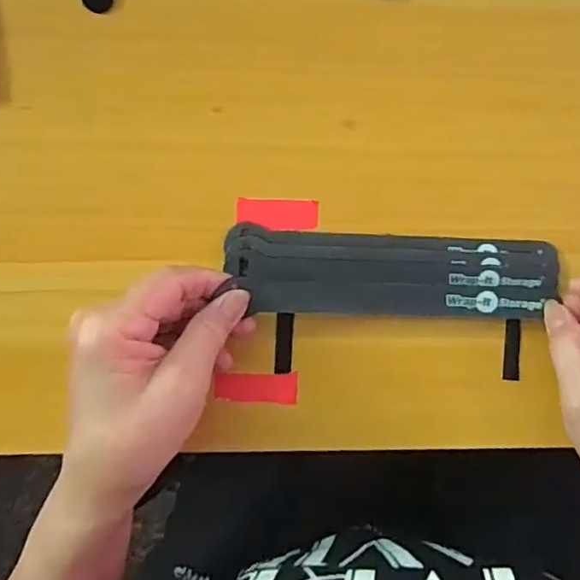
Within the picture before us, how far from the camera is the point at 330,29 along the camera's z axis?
0.326 m

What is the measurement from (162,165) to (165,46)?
0.237 feet

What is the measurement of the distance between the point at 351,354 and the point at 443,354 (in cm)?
5.7

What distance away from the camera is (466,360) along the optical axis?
35.3 centimetres

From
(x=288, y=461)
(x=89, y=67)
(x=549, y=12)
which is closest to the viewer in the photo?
(x=549, y=12)

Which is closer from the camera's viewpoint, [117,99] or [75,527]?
[75,527]

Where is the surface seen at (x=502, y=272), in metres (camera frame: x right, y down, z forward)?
(0.128, -0.010, 0.330)

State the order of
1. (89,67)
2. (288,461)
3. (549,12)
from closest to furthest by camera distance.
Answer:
(549,12) → (89,67) → (288,461)

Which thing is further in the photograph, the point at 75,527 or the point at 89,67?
the point at 89,67

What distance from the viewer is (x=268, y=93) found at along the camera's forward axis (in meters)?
0.339

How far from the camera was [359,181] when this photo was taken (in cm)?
33.6

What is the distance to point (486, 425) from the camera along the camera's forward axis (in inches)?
13.84

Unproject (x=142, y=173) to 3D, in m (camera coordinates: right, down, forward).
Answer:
(-0.087, -0.071, 0.351)

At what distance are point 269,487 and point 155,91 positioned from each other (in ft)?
1.084

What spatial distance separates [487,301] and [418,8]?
18.0 centimetres

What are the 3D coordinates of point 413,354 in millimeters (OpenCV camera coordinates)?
(78, 39, 360)

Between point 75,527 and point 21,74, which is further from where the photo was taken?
point 21,74

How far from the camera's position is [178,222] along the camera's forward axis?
353mm

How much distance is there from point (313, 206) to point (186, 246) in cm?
7.8

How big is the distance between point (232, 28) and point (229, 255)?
139mm

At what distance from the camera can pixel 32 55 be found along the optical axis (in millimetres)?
345

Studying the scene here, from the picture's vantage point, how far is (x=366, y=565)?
333mm

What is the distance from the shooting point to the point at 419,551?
13.71 inches
